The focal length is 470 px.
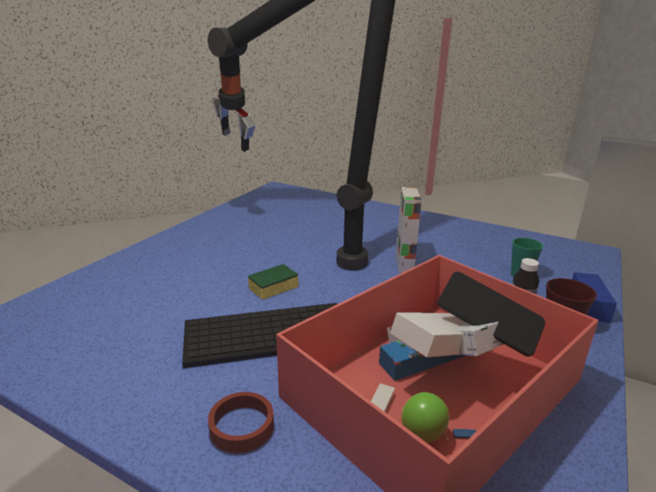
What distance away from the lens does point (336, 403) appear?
621 mm

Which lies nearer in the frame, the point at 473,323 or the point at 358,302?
the point at 473,323

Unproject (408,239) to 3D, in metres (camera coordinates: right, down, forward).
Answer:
(0.185, -0.014, 1.078)

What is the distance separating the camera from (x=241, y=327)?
0.885 metres

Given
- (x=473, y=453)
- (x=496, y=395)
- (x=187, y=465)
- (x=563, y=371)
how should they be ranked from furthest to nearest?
(x=496, y=395), (x=563, y=371), (x=187, y=465), (x=473, y=453)

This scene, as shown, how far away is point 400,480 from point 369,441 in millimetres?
57

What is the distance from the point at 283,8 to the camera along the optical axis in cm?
93.9

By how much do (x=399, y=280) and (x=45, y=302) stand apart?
2.384 feet

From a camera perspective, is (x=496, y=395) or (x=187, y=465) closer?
(x=187, y=465)

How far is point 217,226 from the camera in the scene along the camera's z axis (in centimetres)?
134.9

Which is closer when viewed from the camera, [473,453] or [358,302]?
[473,453]

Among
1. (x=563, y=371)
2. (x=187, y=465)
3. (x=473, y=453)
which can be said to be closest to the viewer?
(x=473, y=453)

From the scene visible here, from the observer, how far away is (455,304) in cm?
74.1

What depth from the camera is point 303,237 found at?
1291mm

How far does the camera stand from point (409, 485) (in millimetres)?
553

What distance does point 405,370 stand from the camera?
776mm

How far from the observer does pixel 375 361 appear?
82.0cm

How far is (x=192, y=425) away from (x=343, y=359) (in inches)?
10.65

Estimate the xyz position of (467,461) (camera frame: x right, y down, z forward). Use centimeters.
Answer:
(15.7, 24.2, 53.0)

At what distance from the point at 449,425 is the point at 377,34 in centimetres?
70.0

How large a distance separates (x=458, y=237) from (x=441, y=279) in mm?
399

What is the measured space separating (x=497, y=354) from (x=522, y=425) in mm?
212

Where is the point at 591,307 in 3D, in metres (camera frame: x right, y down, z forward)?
(0.522, 0.123, 0.935)
